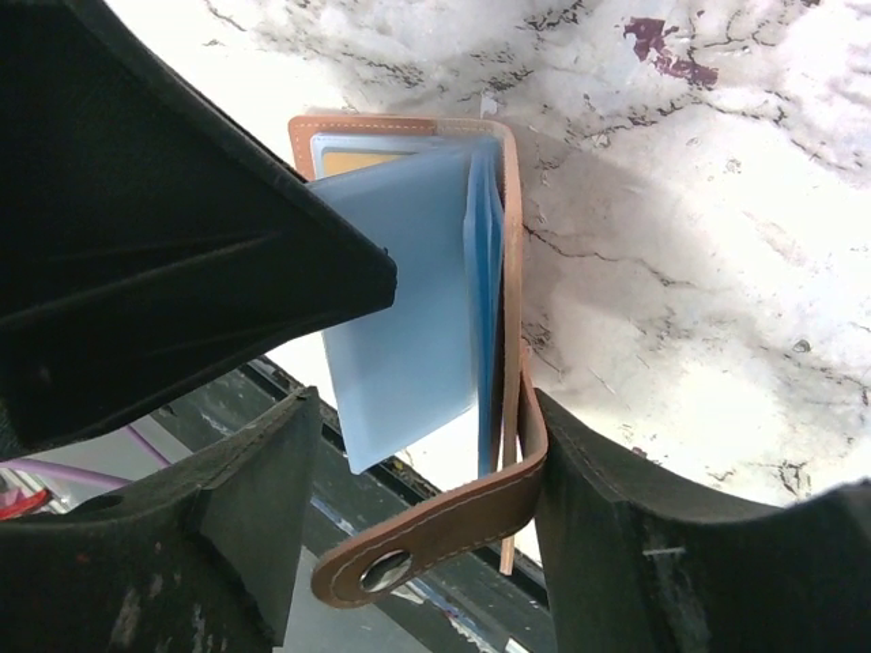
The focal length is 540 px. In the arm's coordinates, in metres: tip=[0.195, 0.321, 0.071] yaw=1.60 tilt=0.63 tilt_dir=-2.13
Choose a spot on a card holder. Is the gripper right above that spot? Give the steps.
Card holder: pixel (487, 509)
Spot straight below the gripper: (508, 313)
Gap right in the picture: about 0.037 m (as if seen from straight overhead; perspective puts the point's pixel left of the landing spot)
Gap up in the picture: about 0.008 m (as if seen from straight overhead; perspective puts the point's pixel below the landing spot)
Picture right, in the arm's axes = (cos(yaw), sin(yaw)) = (cos(1.60), sin(1.60)) = (-0.029, 1.000)
Picture up, in the arm's axes = (-sin(yaw), cos(yaw)) = (-1.000, -0.029)
Move = gap right * picture right + gap up * picture up = 0.037 * (-0.029, 1.000) + 0.008 * (-1.000, -0.029) = (-0.009, 0.037) m
Goal = tip + move = (0.195, 0.321) + (-0.009, 0.037) = (0.186, 0.358) m
Distance to move = sqrt((-0.009)^2 + 0.037^2) = 0.038 m
Lined up (within 0.02 m)? 0.038 >= 0.02, so no
